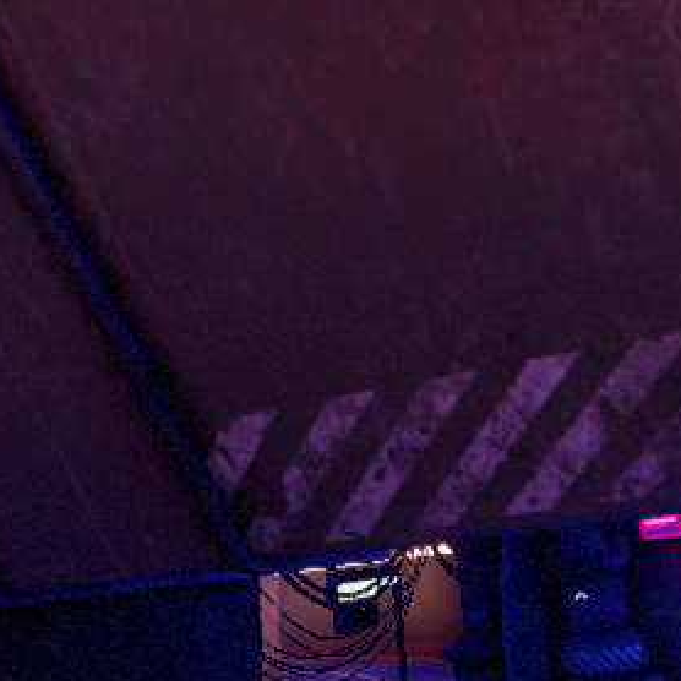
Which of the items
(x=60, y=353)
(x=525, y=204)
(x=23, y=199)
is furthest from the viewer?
(x=60, y=353)

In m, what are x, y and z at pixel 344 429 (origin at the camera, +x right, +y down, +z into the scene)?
(0.05, 0.36, 3.30)

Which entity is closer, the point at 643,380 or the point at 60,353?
the point at 643,380

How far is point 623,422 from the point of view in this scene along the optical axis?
293 centimetres

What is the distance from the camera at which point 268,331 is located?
3.13 metres

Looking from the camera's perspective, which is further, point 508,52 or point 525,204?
point 525,204

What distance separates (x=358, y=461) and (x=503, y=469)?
608 mm

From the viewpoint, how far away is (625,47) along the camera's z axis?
7.30 feet

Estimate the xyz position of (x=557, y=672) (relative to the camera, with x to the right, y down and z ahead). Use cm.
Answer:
(828, 1235, 2903)

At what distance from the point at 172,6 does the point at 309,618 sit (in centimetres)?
8063

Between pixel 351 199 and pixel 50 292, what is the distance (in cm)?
130

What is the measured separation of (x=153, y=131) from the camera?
2.80m

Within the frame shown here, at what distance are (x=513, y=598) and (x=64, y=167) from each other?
28.3 metres

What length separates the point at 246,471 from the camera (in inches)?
140

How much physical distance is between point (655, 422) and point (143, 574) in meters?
2.57

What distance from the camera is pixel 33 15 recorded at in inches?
106

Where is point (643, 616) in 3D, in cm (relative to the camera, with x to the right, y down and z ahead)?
(1185, 1066, 2938)

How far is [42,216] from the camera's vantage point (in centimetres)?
303

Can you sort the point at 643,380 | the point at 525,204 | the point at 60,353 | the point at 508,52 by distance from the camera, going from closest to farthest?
the point at 508,52 → the point at 525,204 → the point at 643,380 → the point at 60,353

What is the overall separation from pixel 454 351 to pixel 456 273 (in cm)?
34

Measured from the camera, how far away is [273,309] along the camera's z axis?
307 centimetres

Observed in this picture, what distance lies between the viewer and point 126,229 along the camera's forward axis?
3.04 m

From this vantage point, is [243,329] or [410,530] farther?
[410,530]
